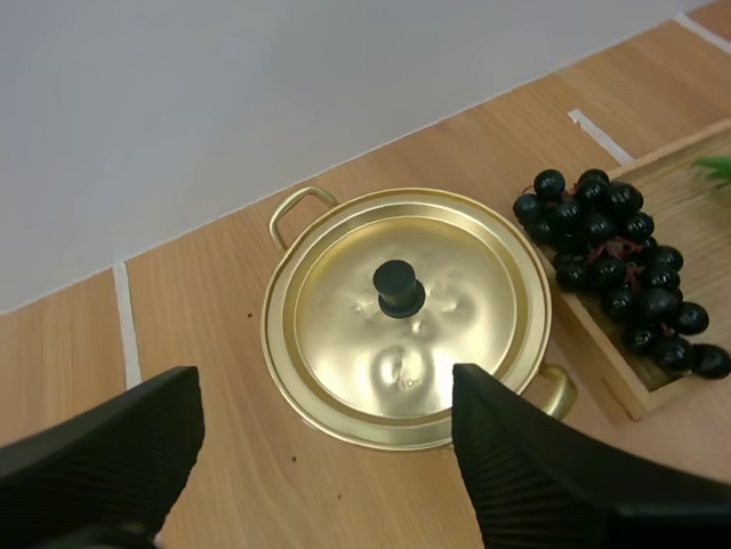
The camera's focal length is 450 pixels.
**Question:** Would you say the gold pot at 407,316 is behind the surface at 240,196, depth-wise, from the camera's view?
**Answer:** No

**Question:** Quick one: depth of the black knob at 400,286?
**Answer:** 0.242 m

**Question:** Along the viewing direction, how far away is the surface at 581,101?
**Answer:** 0.423 m

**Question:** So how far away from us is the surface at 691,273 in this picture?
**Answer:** 0.307 m

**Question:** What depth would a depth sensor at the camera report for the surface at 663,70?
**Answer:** 0.422 m

